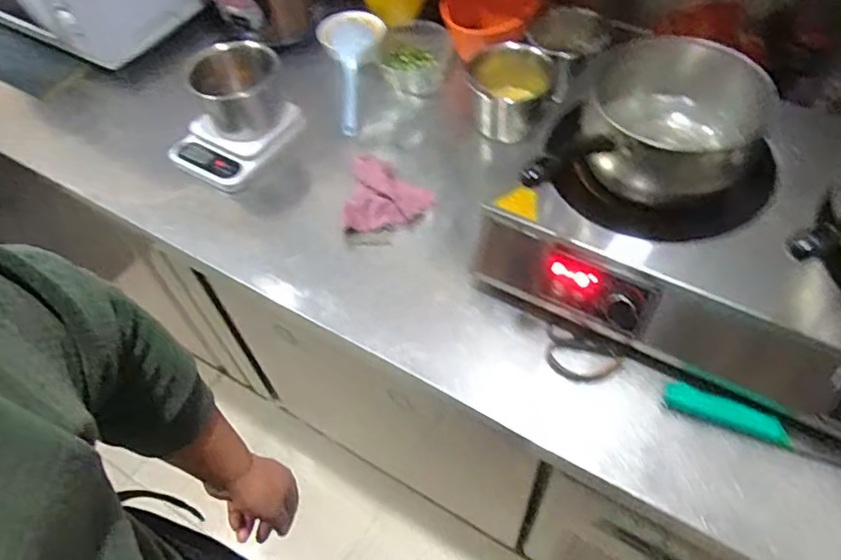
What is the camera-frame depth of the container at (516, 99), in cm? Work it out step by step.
Opposite edges: (511, 42), (511, 144)
True size across the view ~ 16.3 cm
Size in pixels = 144 - 42 = 102 px
Focal length ~ 600 px
Distance = focal length * true size / size in pixels = 600 * 16.3 / 102 = 95.9 cm
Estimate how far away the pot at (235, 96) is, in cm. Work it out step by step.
Opposite edges: (236, 40), (236, 140)
True size across the view ~ 15.9 cm
Size in pixels = 140 - 40 = 100 px
Distance = focal length * true size / size in pixels = 600 * 15.9 / 100 = 95.4 cm
